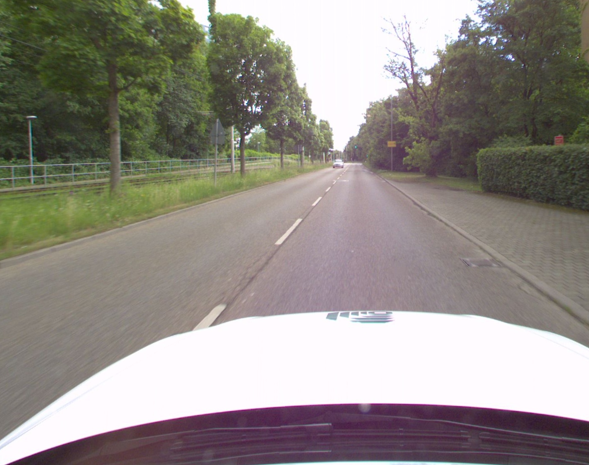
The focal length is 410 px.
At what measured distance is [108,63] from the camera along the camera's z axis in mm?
10947

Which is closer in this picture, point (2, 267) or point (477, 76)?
point (2, 267)

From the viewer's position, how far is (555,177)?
11161mm

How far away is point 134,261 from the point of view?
6675 mm

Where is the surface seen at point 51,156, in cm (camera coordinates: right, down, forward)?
(-1638, -535, 3007)

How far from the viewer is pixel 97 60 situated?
10.4m

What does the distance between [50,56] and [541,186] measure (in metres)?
14.2

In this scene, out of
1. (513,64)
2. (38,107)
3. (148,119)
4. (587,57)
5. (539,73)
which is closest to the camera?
(587,57)

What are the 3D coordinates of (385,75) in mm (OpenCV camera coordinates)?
(6617, -11170, 27486)

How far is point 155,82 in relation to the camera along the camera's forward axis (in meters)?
12.5

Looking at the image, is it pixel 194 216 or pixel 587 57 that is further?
pixel 587 57

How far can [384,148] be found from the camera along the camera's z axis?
44.9 m

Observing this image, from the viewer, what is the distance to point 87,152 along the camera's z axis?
32.5 m

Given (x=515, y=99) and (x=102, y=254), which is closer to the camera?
(x=102, y=254)

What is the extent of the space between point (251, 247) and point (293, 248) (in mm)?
737

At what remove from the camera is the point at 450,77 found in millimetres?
24114

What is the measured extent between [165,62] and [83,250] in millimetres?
6142

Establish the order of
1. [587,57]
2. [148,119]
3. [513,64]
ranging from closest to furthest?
[587,57], [513,64], [148,119]

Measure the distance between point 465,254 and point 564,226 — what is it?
3388 millimetres

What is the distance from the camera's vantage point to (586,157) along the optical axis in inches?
385

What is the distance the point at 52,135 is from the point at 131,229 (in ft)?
80.8

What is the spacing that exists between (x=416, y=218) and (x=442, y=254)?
4.00 m

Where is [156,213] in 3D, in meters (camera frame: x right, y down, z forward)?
(-3.50, -0.55, 11.27)
